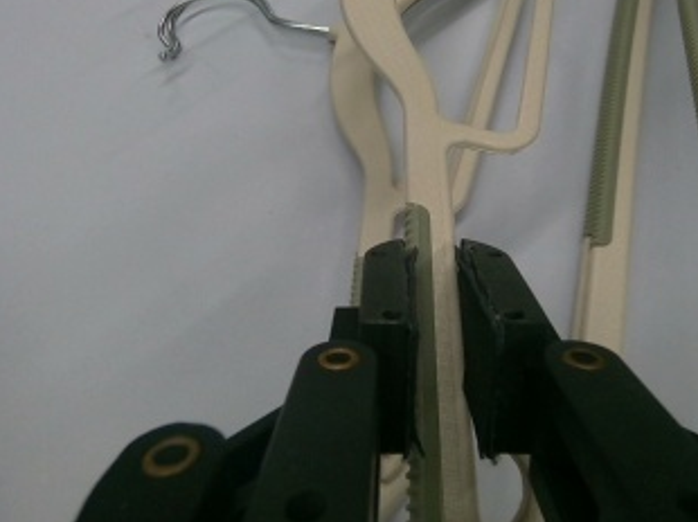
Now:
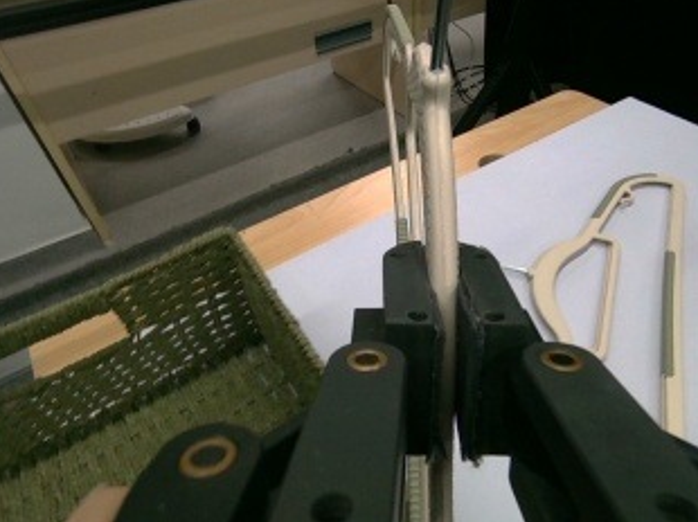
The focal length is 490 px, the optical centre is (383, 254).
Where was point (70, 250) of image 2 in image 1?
out of view
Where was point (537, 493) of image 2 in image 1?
on the gripper
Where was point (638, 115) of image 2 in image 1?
out of view
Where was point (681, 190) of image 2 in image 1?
out of view
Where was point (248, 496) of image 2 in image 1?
on the gripper
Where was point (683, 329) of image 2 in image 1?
[639, 132]
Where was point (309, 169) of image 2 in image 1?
out of view
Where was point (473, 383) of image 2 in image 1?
on the gripper
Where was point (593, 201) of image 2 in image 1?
out of view
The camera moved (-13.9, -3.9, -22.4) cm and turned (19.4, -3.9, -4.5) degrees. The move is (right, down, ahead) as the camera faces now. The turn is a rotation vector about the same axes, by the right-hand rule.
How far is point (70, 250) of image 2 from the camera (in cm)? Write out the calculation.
Same point in image 1: out of view, so can't triangulate
Depth by eye ≈ 137.1 cm
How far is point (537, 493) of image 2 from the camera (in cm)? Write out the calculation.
Same point in image 1: it moves with the camera, so can't triangulate
Depth by eye ≈ 7.1 cm
